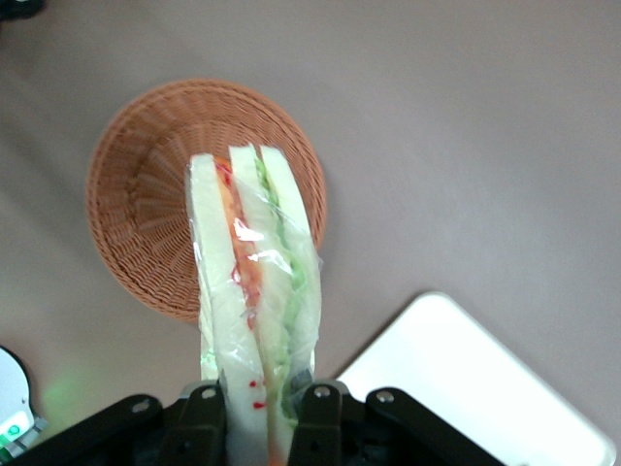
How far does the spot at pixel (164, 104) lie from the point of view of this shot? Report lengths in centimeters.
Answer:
44.7
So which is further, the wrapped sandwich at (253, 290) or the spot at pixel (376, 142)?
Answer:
spot at pixel (376, 142)
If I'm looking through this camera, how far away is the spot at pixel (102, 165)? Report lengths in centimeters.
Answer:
45.3
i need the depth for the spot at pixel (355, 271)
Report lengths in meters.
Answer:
0.510
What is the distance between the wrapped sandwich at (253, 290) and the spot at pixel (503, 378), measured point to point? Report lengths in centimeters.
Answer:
51.4
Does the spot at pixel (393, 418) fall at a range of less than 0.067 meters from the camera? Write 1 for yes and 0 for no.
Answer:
0
